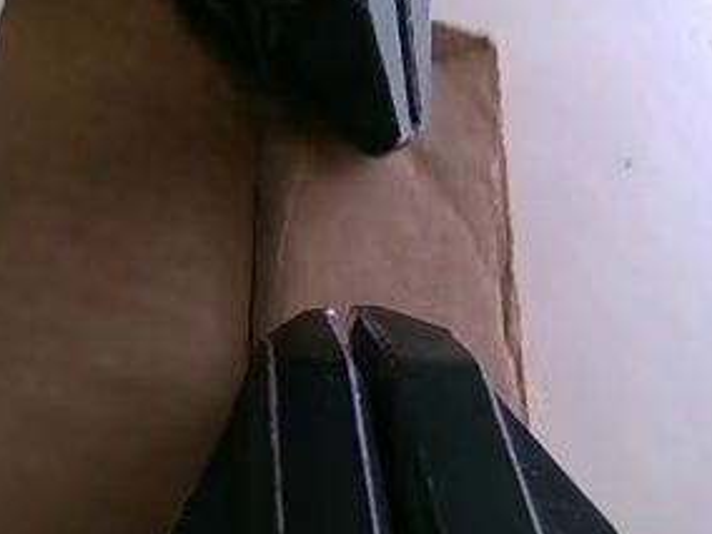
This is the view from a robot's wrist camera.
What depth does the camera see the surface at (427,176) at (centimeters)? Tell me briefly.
The surface at (427,176) sits 12.3 centimeters from the camera.
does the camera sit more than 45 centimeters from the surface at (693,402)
No
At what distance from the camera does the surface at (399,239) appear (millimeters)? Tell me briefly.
From the viewpoint of this photo, the surface at (399,239) is 117 millimeters away.
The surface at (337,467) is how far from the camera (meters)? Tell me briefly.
The distance from the camera to the surface at (337,467) is 0.073 meters.
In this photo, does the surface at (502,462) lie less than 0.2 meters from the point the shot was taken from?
Yes
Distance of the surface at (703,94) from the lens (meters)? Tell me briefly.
In camera coordinates, the surface at (703,94) has a depth of 0.253 meters.
